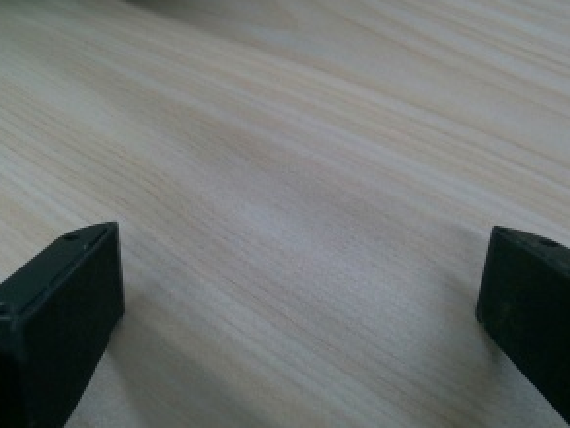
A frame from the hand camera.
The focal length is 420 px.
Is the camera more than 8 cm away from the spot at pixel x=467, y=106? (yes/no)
Yes
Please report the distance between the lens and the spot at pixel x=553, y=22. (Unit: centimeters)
The camera is 15.7 cm from the spot at pixel x=553, y=22.
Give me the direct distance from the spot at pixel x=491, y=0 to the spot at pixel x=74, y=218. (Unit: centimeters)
16.4 cm or so.
